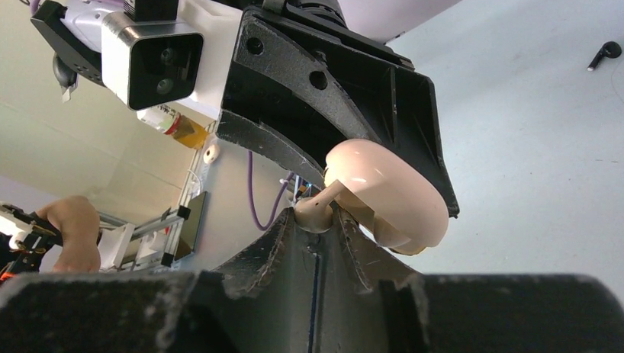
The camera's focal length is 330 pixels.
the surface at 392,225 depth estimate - 12.8cm
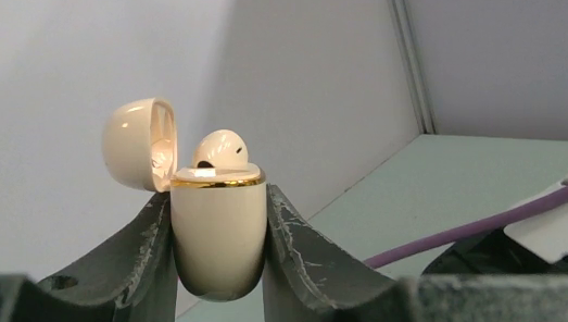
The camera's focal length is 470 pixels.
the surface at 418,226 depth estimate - 78.6cm
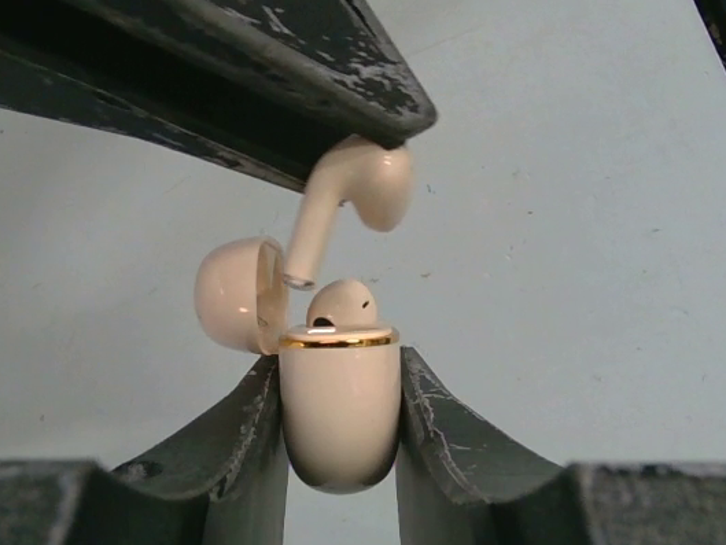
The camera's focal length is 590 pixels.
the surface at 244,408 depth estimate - 10.3cm
